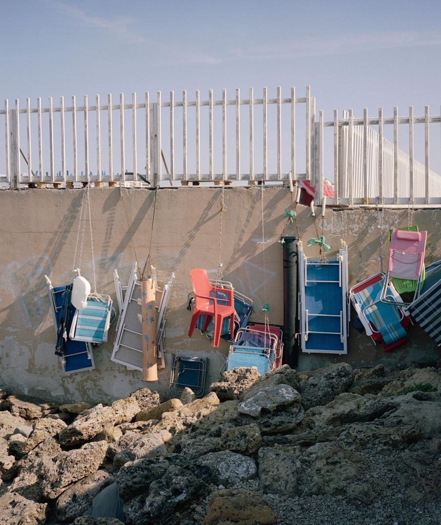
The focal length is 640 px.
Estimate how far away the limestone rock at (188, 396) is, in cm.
862.5
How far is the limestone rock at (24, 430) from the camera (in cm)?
890.6
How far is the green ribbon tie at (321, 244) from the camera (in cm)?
885.2
